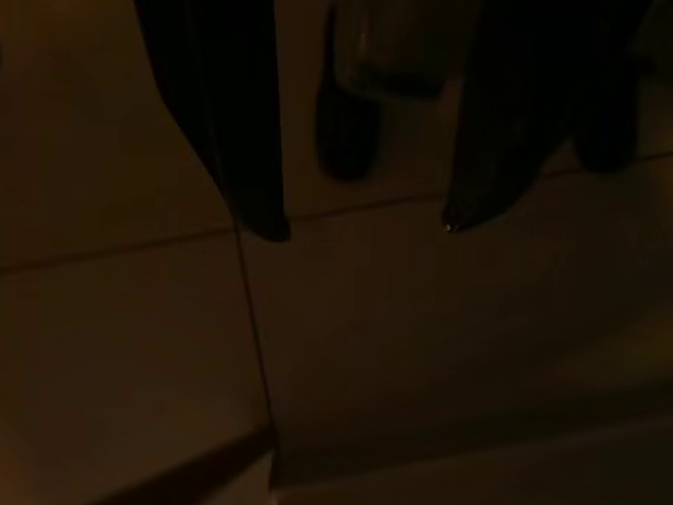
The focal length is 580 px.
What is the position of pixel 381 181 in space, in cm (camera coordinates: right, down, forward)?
(5.3, -8.3, 69.7)

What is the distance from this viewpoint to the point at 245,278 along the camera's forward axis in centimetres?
70.5

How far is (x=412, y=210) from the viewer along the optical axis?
2.305 feet

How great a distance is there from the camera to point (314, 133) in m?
0.692

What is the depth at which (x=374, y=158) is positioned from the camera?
2.276 ft

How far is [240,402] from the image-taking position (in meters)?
0.700

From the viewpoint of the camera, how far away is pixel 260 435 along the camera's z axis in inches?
26.97

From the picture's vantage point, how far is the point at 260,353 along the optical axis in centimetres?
70.8

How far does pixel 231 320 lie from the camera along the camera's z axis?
0.700 metres

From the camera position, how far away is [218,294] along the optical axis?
69.9cm
